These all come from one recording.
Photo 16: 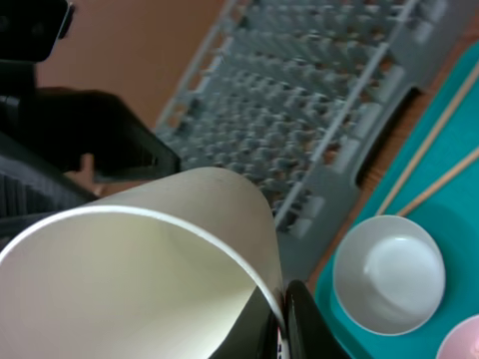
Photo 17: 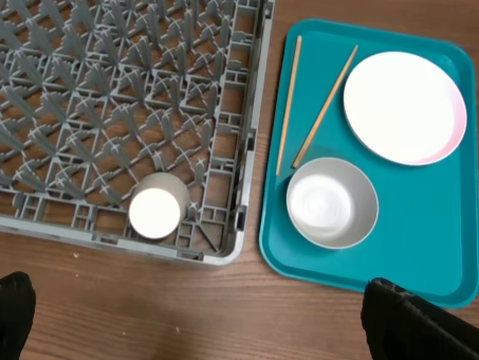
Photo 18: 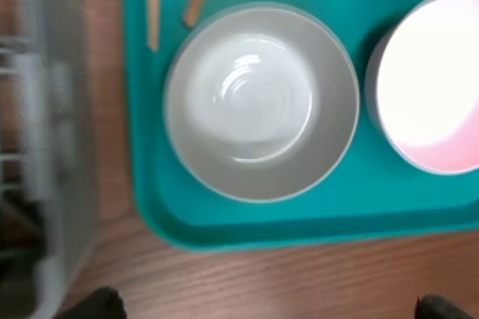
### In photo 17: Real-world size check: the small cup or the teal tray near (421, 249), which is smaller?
small cup

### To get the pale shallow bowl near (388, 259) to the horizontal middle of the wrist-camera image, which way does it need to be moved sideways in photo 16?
left

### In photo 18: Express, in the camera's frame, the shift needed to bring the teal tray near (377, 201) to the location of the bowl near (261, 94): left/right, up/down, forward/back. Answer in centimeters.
8.9 to the left, 7.9 up and 4.0 back

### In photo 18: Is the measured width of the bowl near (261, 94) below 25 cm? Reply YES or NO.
YES

